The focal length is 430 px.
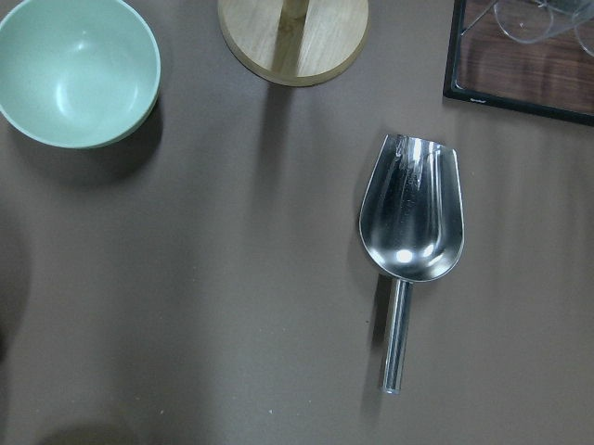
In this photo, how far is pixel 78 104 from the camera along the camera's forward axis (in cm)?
38.9

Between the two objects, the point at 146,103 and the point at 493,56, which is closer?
the point at 146,103

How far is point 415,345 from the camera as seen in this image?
0.412 m

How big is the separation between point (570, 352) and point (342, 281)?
24.4cm

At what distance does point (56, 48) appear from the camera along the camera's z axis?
1.233ft

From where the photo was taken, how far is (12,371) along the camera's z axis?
0.371 meters

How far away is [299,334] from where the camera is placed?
0.402m

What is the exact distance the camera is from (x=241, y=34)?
1.342ft

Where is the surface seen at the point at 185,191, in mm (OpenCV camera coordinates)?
(-106, -28, 401)

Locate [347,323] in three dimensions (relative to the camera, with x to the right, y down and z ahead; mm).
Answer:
(47, 97, 408)

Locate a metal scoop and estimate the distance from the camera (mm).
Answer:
(411, 208), 400 mm

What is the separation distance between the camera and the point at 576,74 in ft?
1.477

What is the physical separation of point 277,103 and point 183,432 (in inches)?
12.47

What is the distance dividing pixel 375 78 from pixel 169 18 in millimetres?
209

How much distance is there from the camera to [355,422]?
0.400m

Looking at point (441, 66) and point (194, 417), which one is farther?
point (441, 66)

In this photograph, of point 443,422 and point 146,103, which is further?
point 443,422

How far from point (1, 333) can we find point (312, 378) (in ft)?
0.912
